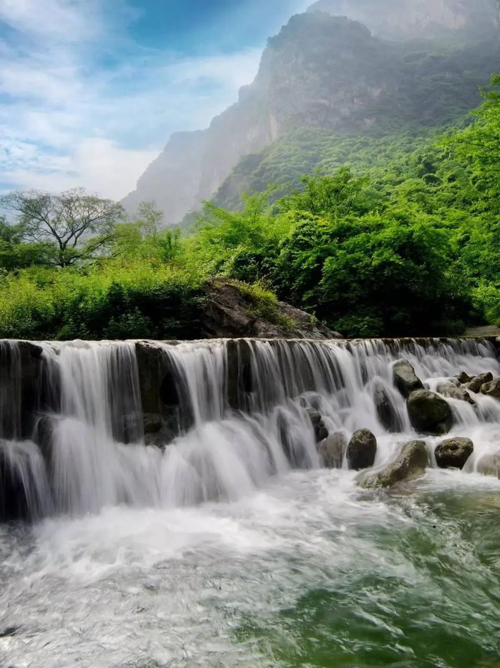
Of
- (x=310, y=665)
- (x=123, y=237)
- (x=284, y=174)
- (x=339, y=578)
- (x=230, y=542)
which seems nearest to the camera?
(x=310, y=665)

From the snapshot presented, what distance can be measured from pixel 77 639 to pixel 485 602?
10.5ft

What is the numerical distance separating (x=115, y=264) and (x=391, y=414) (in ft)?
41.2

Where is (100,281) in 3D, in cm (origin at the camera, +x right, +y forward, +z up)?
(-439, 1233, 155)

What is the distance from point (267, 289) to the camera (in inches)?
643

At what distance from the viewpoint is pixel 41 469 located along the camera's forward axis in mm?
5551

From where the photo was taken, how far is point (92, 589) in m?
3.84

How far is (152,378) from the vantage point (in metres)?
7.16

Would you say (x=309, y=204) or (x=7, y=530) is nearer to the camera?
(x=7, y=530)

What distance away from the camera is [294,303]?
16672 millimetres

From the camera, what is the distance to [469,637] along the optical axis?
3.00 m

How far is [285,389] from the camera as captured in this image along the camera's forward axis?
889cm

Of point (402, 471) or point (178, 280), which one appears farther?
point (178, 280)

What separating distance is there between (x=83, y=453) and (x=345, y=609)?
411cm

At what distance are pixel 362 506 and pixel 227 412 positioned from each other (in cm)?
314

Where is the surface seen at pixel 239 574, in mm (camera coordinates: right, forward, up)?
(-100, 4074, -2331)

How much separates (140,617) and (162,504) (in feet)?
8.60

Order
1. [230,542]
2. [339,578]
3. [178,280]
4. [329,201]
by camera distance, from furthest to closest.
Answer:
[329,201], [178,280], [230,542], [339,578]

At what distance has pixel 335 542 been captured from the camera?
4.68 meters

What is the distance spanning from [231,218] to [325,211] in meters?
5.75

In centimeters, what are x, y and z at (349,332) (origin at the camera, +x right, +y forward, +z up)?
(373, 1583, 6)

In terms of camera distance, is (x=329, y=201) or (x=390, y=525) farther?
(x=329, y=201)

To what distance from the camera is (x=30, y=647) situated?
3090mm
